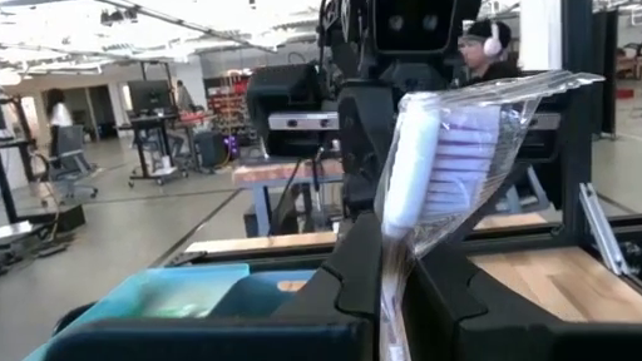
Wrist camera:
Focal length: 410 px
Check whether the distance from the camera to pixel (534,332) is below 2 cm. -> no
How far away does the wrapped toothbrush at (429,157) sit from the point where this was shot? Answer in a sentence. -> In this image, the depth of the wrapped toothbrush at (429,157) is roughly 8 cm.
So is pixel (302,3) further from the camera than 300 cm, would you say? -> yes
Is pixel (201,38) nearer to the point the photo was taken from than pixel (123,230)? -> no
Tell me the distance from the camera to pixel (9,67). Tell me briefly. -> Pixel (9,67) has a depth from the camera of 522 cm.
So how far away from us is pixel (136,182) in this picture? Answer in a sentence. -> The distance between the camera and pixel (136,182) comes out to 579 cm.
What distance separates pixel (35,8) from the camera? Tell me briefly. -> Looking through the camera, pixel (35,8) is about 503 cm away.
